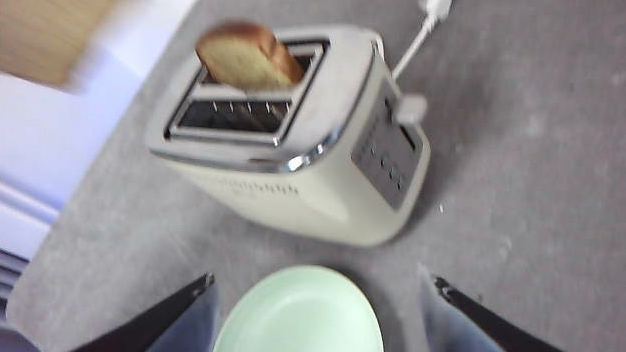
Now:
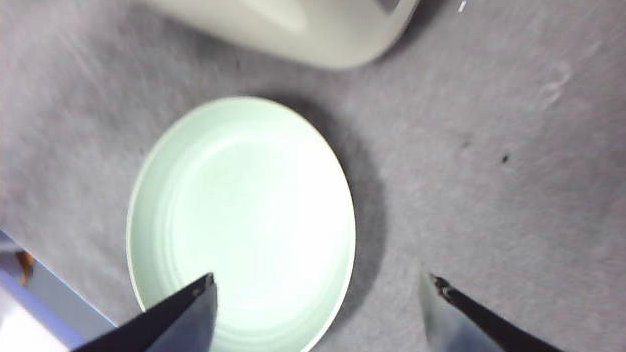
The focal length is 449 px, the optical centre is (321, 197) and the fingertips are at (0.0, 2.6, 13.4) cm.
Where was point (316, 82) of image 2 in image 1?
[351, 256]
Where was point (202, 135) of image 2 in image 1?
[271, 296]
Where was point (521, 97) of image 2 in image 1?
[484, 259]
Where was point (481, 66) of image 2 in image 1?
[457, 241]
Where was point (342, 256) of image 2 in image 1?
out of view
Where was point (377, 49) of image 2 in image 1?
[390, 232]
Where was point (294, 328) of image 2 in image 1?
out of view
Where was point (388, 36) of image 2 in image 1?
[397, 224]
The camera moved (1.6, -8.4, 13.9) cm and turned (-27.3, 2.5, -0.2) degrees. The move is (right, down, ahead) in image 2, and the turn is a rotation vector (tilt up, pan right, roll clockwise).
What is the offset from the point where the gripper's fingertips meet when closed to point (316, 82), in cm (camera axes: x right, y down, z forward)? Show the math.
Match in image 1: (351, 256)
Lens distortion: small
With the camera's turn undone = (351, 256) rotated by (27.3, -2.5, 0.2) degrees = (332, 35)
Shift in y = 35 - 82 = -47 px
Pixels from centre = 35 - 197 = -162 px
Depth = (focal length · move down - pixels from centre · move ahead) / shift = (449 · (-8.4) - (-162) · 13.9) / (-47) = (-3771.6 - (-2251.8)) / (-47) = -1519.8 / (-47) = 32.3 cm
Right of the camera = (x - centre x) · depth / focal length = (316 - 321) · 32.3 / 449 = -0.4 cm
Down from the camera = (y - centre y) · depth / focal length = (82 - 197) · 32.3 / 449 = -8.3 cm
From the fingertips = (right, down, depth) - fingertips = (-0.4, -8.3, 32.3) - (0.0, 2.6, 13.4) = (-0.4, -10.9, 18.9) cm
If I closed now, would that point be between the fingertips? no
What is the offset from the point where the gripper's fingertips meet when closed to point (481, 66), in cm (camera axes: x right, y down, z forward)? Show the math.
Match in image 1: (457, 241)
Lens distortion: small
With the camera's turn undone = (457, 241) rotated by (27.3, -2.5, 0.2) degrees = (445, 20)
Shift in y = 20 - 66 = -46 px
Pixels from centre = 20 - 197 = -177 px
Depth = (focal length · move down - pixels from centre · move ahead) / shift = (449 · (-8.4) - (-177) · 13.9) / (-46) = (-3771.6 - (-2460.3)) / (-46) = -1311.3 / (-46) = 28.5 cm
Right of the camera = (x - centre x) · depth / focal length = (481 - 321) · 28.5 / 449 = 10.2 cm
Down from the camera = (y - centre y) · depth / focal length = (66 - 197) · 28.5 / 449 = -8.3 cm
From the fingertips = (right, down, depth) - fingertips = (10.2, -8.3, 28.5) - (0.0, 2.6, 13.4) = (10.2, -10.9, 15.1) cm
If I closed now, would that point be between the fingertips? no
